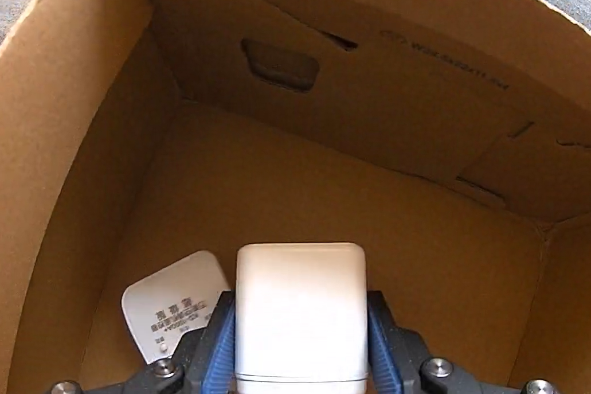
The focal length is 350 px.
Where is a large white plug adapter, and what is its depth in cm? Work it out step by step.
Position in the image: (301, 297)
Edge pixels: (235, 322), (366, 322)
Size in pixels = 366 − 235 = 131 px
True size ≈ 3.8 cm
Depth = focal length × true size / size in pixels = 350 × 3.8 / 131 = 10.2 cm
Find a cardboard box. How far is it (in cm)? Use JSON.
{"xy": [218, 80], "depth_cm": 14.3}
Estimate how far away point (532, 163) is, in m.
0.116
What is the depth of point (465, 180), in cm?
15.2
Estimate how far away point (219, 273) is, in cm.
13.2
